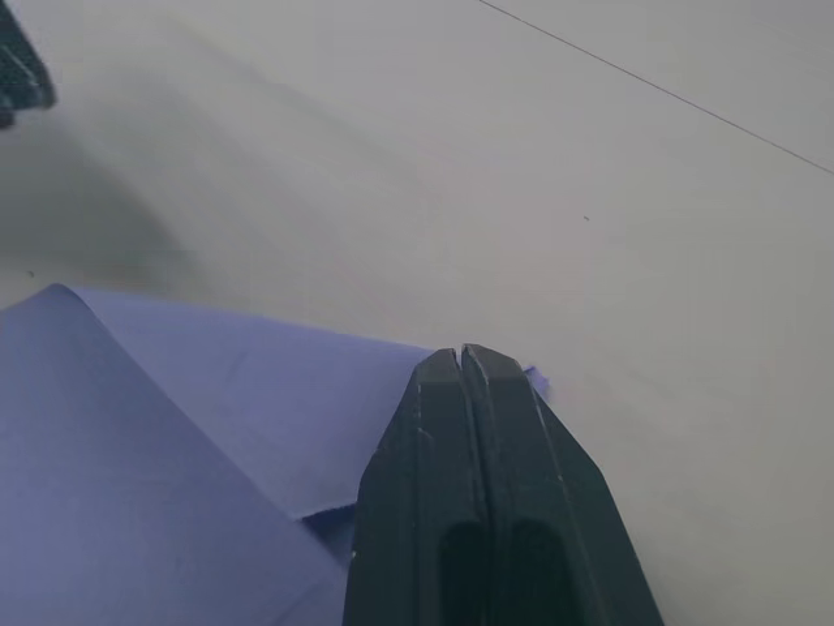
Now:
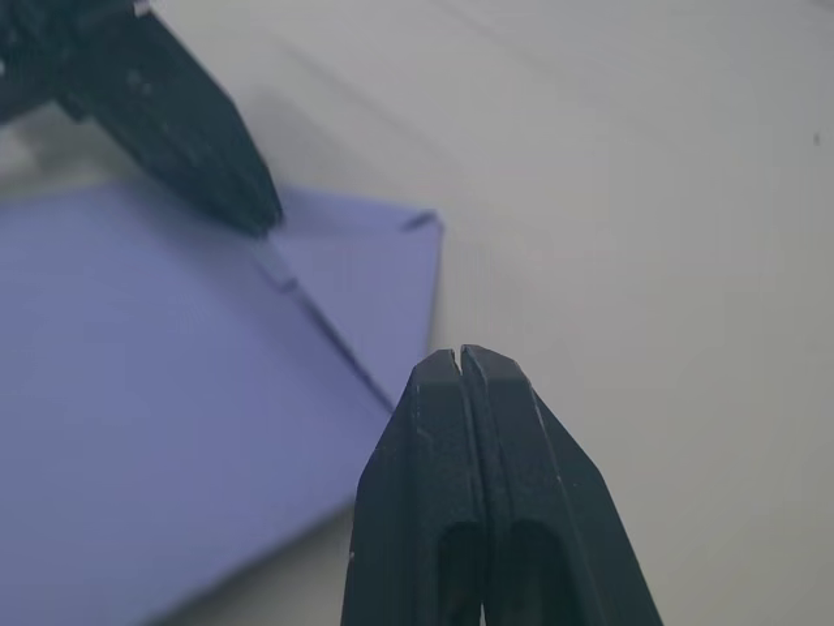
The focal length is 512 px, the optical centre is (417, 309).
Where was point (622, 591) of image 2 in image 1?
on the gripper
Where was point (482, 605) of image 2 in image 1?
on the gripper
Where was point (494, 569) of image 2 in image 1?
on the gripper
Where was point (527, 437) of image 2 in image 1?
on the gripper
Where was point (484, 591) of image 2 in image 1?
on the gripper
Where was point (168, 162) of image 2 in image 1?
moved
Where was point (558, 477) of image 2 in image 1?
on the gripper
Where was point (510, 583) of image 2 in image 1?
on the gripper
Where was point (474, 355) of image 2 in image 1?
on the gripper
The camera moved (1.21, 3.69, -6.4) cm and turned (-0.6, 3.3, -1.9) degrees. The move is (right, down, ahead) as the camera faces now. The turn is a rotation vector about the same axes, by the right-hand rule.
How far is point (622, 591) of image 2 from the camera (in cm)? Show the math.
In image 1: it moves with the camera, so can't triangulate
Estimated depth ≈ 5.3 cm
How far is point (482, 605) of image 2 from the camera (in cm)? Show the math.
In image 1: it moves with the camera, so can't triangulate
Estimated depth ≈ 6.3 cm
